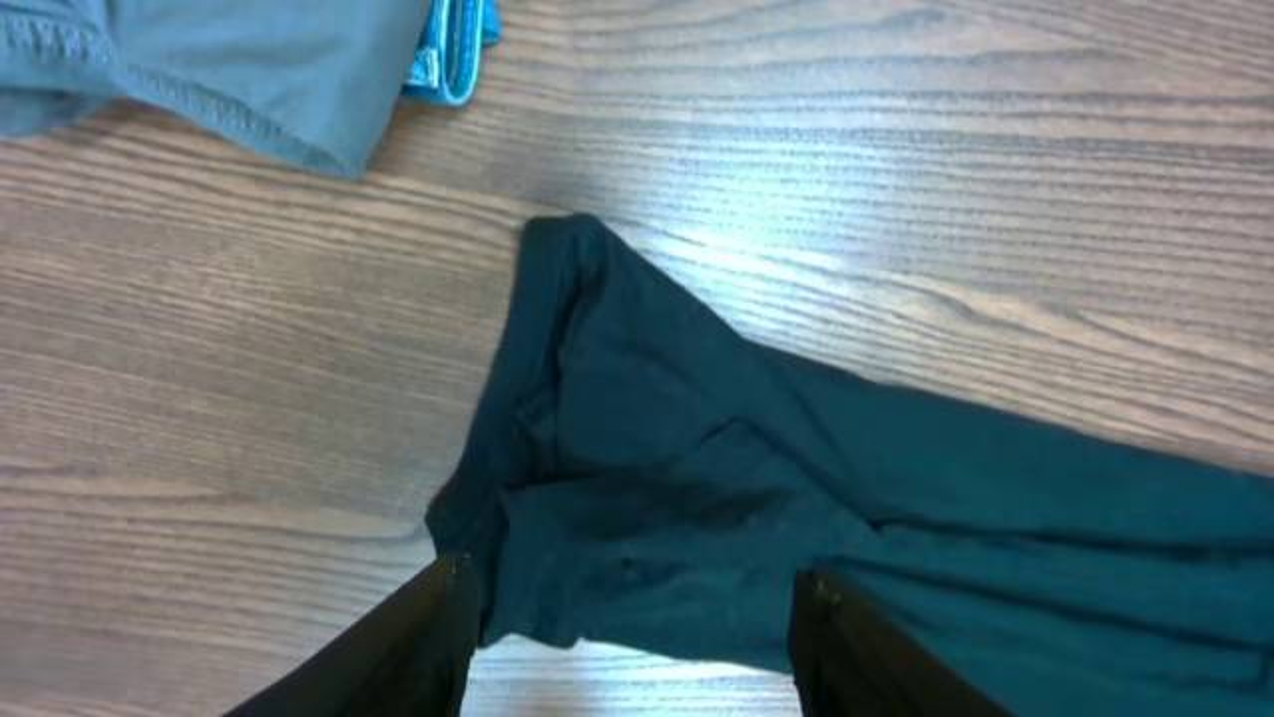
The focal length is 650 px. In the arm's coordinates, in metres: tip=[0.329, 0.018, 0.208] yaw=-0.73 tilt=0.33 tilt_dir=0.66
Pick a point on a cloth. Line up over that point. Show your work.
Cloth: pixel (691, 467)
Where the gripper would land: (609, 373)
Offset right in the picture ~ 0.039 m
Offset up in the picture ~ -0.045 m
Picture right, in the arm's axes = (cos(yaw), sin(yaw)) = (cos(-0.73), sin(-0.73)) = (0.745, -0.667)
Picture up, in the arm's axes = (-sin(yaw), cos(yaw)) = (0.667, 0.745)
Move = offset right * picture right + offset up * picture up = 0.039 * (0.745, -0.667) + (-0.045) * (0.667, 0.745) = (-0.001, -0.060) m
New position = tip + move = (0.329, 0.018) + (-0.001, -0.060) = (0.328, -0.042) m
Distance to move = sqrt((-0.001)**2 + (-0.060)**2) = 0.060 m
Lined up before the move (within 0.02 m)? 0.060 >= 0.02, so no
